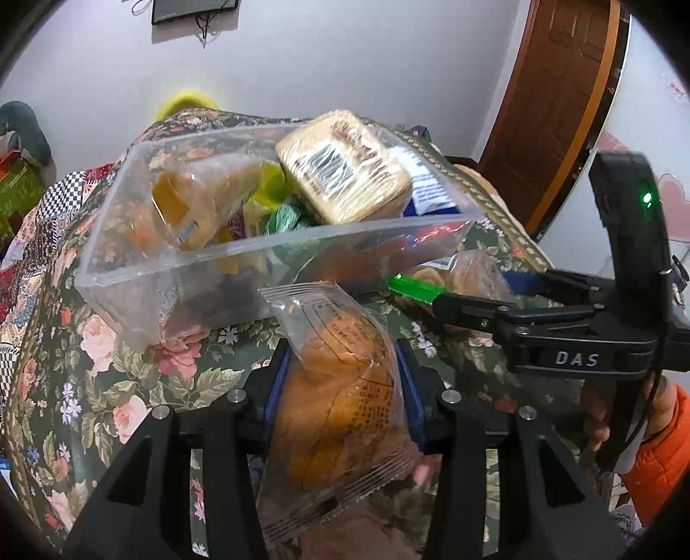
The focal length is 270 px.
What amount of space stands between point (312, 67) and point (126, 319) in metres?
1.43

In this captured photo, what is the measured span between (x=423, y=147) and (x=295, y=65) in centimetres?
105.0

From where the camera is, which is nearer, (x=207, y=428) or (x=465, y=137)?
(x=207, y=428)

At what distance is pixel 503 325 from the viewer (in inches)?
4.29

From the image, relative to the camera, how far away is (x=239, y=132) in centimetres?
19.4

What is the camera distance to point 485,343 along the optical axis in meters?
0.18

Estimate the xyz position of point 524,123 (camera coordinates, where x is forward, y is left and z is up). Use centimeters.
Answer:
(135.4, -129.6, 112.8)

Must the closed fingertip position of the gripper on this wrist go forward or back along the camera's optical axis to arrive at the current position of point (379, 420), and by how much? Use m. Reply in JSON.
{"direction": "back", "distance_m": 0.043}

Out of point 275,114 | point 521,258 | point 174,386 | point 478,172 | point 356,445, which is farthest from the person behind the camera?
point 478,172

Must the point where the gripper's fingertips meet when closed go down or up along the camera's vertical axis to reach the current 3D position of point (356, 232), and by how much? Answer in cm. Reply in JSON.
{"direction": "up", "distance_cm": 5.8}

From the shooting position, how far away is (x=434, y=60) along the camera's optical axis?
1.16 meters

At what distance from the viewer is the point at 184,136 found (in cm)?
17.2

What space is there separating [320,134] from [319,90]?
1.36 meters

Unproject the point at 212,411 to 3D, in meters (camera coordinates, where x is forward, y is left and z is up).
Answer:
(0.065, 0.040, -0.040)

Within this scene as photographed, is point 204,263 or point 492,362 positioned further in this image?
point 492,362

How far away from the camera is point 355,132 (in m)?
0.14

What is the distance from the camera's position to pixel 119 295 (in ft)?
0.30

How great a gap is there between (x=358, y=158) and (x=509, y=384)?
0.19 metres

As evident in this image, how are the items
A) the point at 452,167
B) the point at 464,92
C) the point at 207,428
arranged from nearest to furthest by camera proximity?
1. the point at 207,428
2. the point at 452,167
3. the point at 464,92

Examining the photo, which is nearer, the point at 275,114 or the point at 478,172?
the point at 275,114

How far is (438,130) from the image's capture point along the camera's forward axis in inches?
64.32

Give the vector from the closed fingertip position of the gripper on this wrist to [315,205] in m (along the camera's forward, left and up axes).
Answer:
(0.007, 0.016, 0.074)

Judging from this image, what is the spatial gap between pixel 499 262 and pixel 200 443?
0.29 meters

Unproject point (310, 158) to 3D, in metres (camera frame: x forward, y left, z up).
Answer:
(0.140, 0.020, 0.069)

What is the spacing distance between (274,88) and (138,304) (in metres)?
1.37

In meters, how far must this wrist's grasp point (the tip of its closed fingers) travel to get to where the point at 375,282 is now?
0.07

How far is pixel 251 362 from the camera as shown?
0.466 ft
